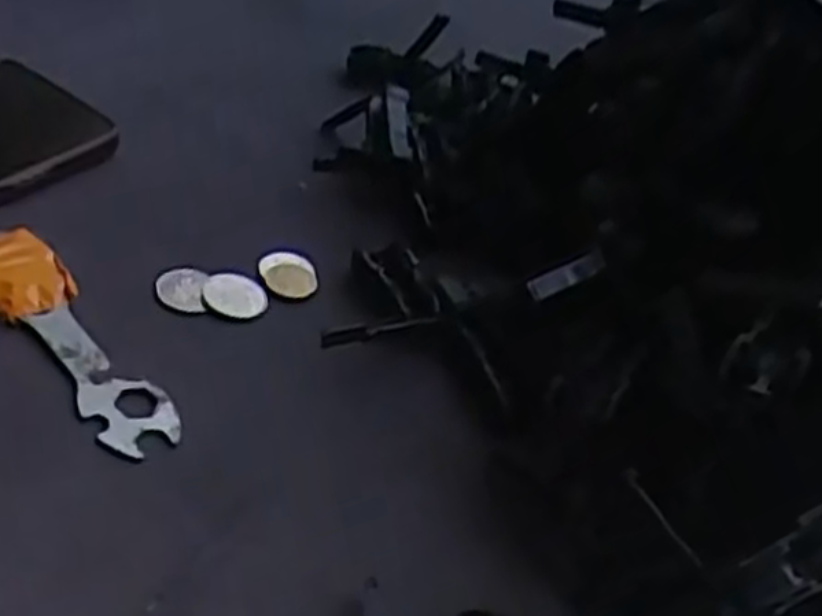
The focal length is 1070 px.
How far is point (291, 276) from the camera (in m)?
0.418
